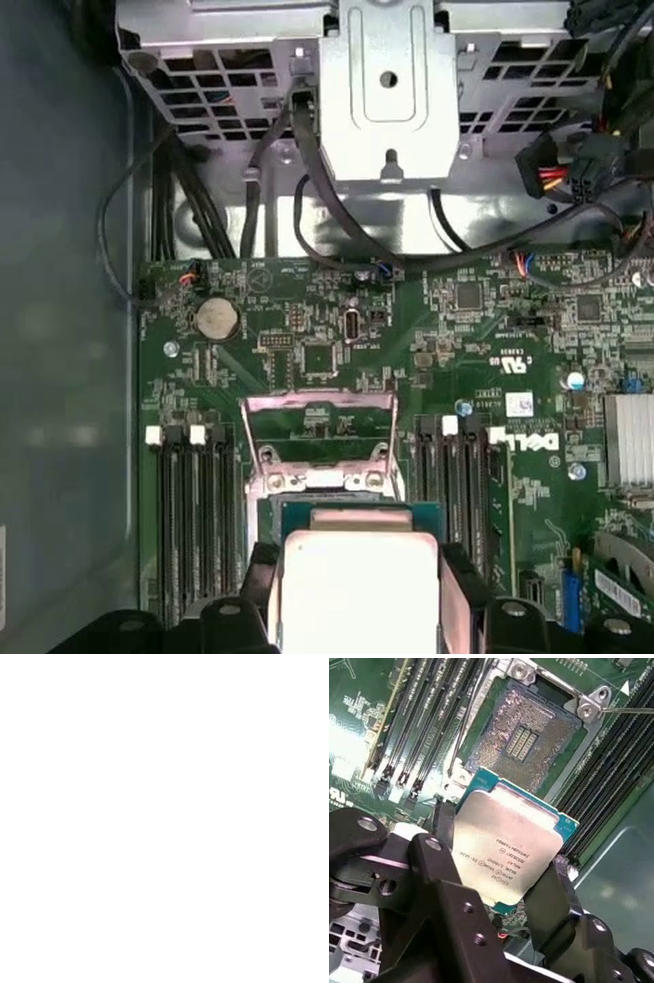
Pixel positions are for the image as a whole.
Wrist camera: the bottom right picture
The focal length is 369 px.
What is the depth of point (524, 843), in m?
0.144
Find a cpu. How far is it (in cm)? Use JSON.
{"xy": [510, 843], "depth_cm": 14.5}
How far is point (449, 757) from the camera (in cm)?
23.4
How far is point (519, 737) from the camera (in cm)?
22.7
